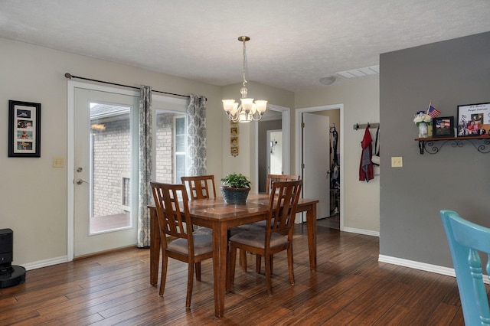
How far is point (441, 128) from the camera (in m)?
3.271
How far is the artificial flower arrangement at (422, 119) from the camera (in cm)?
335.2
